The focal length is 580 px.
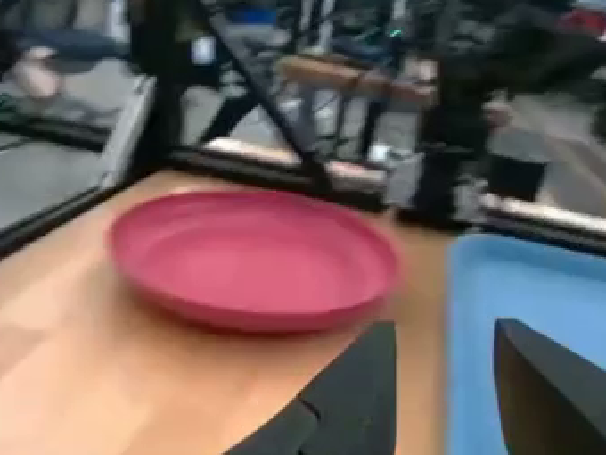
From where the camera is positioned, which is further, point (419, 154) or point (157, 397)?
point (419, 154)

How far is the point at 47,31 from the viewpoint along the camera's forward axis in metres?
3.495

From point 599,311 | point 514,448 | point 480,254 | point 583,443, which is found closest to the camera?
point 583,443

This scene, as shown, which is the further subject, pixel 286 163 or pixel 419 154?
pixel 286 163

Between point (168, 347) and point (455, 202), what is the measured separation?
0.437 m

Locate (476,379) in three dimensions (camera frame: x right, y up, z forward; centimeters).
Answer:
(13.2, -11.5, 41.8)

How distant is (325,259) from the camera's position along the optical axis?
1.914ft

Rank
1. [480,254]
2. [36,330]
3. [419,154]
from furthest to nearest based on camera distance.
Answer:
[419,154] → [480,254] → [36,330]

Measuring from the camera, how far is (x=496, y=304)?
540mm

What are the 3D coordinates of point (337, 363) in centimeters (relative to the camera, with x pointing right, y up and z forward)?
(0.5, -2.0, 8.3)

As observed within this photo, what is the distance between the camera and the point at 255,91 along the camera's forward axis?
0.756 m

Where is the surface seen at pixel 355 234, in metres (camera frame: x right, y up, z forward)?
(0.059, -0.008, 0.620)

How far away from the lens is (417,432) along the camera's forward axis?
36.1 centimetres

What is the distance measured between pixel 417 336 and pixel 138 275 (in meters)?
0.223

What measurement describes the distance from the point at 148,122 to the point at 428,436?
22.02 inches

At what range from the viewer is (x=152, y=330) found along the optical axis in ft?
1.443

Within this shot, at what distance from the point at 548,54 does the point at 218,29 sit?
1.409 feet

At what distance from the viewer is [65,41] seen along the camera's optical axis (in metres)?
3.425

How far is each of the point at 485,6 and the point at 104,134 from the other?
51.9 centimetres

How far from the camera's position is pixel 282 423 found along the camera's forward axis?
0.216 feet

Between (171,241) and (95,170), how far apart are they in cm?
21.4

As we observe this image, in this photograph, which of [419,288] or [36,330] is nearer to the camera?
[36,330]

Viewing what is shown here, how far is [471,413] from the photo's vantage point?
381mm
